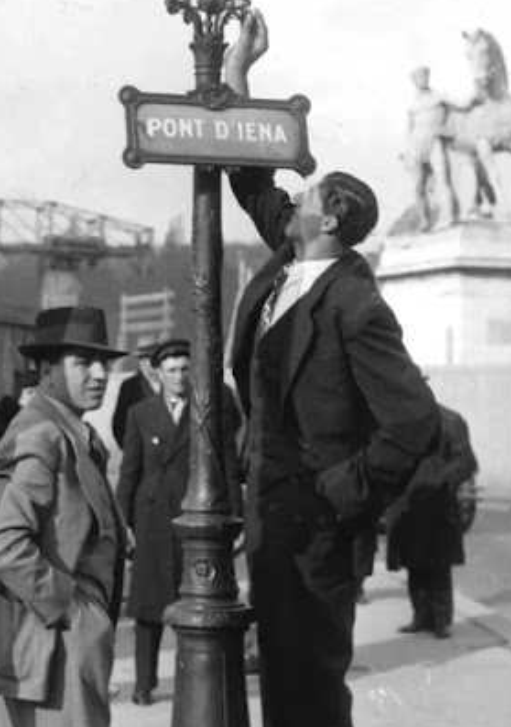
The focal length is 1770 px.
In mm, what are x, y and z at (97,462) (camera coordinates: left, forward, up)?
(408, 4595, -256)

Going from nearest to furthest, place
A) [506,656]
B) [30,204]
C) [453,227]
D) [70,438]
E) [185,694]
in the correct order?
[70,438]
[185,694]
[506,656]
[453,227]
[30,204]

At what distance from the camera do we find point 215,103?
17.4 ft

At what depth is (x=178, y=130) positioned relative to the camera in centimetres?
525

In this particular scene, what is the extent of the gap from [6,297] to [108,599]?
62047 millimetres

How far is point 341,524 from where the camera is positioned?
4917mm

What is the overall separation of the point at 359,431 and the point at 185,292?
179ft

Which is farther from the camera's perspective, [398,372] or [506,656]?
[506,656]

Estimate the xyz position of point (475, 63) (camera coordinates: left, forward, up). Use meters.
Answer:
(-3.92, 31.50, 5.35)

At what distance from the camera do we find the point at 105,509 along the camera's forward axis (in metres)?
4.44

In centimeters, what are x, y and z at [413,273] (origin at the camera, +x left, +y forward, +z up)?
(-271, 3040, 154)

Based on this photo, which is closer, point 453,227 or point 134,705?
point 134,705

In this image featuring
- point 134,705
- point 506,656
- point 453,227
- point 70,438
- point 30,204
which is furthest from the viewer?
point 30,204

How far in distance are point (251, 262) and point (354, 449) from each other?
6025 cm

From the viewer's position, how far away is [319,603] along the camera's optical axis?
493 cm

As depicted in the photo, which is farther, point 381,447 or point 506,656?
point 506,656

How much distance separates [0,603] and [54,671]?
22cm

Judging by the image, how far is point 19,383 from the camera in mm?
9573

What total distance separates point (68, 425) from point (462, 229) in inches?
1003

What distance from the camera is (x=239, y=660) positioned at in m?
5.33

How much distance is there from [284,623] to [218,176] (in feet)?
4.59

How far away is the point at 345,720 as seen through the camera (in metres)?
4.95

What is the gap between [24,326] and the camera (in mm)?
10493
